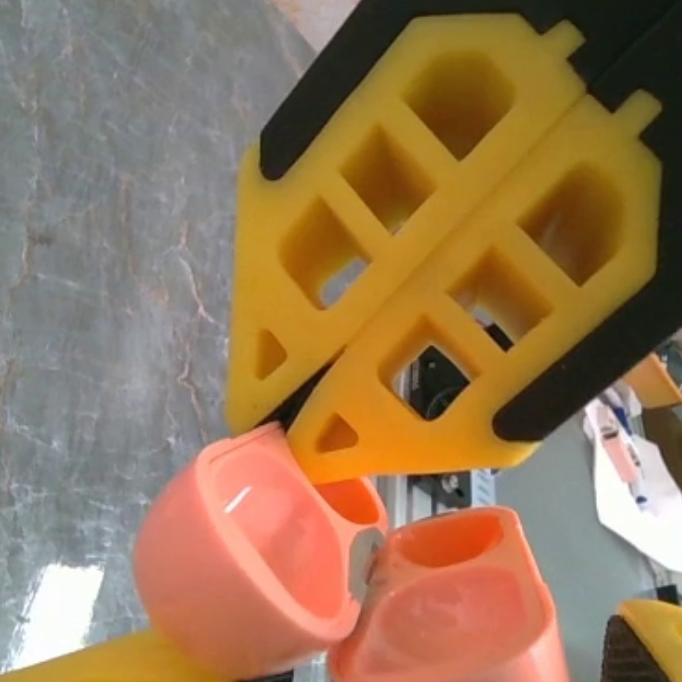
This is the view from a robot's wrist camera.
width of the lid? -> I'd put it at 2.0 centimetres.
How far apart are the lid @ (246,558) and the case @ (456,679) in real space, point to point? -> Looks like 2.0 centimetres.
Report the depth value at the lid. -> Close to 6.1 centimetres.
